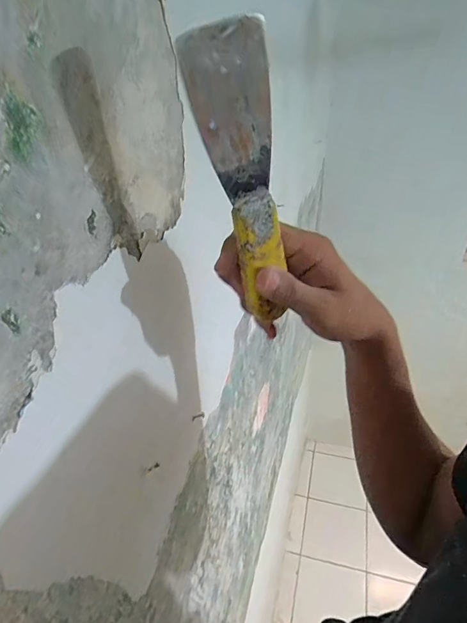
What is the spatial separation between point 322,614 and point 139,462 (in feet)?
6.15

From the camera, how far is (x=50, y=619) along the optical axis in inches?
10.17

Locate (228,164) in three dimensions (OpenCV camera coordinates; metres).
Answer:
(-0.003, -0.081, 0.225)

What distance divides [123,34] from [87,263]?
0.14 meters

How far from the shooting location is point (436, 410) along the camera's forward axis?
82.10 inches

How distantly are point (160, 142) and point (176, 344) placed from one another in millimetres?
182

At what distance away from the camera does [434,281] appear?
172.9 cm

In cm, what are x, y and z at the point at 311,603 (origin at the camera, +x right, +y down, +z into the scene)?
(34.4, 129.4, 180.1)

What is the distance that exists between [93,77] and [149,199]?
0.10 m

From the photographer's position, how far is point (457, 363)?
1999mm

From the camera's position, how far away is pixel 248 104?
8.30 inches

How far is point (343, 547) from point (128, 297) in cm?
212.5

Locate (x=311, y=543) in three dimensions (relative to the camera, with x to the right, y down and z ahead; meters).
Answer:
(0.381, 1.137, 1.994)

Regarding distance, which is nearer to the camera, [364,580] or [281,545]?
[364,580]

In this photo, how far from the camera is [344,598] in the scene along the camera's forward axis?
1802 millimetres

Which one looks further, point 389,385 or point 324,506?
point 324,506

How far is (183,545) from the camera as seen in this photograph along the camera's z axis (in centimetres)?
50.1

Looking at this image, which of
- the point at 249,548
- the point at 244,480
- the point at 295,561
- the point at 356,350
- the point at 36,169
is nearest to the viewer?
the point at 36,169

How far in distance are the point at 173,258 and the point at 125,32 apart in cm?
16.6

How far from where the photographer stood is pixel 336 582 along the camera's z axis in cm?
185.5

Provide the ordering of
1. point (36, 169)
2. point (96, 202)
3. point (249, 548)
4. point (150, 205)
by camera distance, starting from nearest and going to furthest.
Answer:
1. point (36, 169)
2. point (96, 202)
3. point (150, 205)
4. point (249, 548)

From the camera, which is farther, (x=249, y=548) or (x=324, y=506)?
(x=324, y=506)

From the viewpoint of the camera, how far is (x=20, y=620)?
23.0cm
